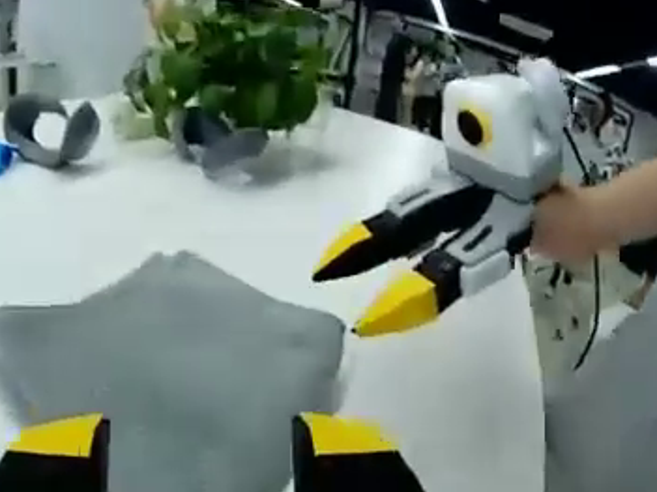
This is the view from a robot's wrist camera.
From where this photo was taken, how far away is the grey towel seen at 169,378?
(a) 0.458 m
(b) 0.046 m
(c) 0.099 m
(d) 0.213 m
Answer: (d)
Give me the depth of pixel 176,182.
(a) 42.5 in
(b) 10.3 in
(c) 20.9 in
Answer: (c)
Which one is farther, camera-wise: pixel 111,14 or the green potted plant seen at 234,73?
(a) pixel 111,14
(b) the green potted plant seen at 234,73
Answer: (a)
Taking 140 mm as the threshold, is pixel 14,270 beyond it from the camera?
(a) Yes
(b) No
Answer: (a)
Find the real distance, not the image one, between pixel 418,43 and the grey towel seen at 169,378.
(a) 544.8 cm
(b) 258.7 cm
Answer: (a)
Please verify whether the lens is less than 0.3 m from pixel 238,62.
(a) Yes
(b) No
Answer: (b)
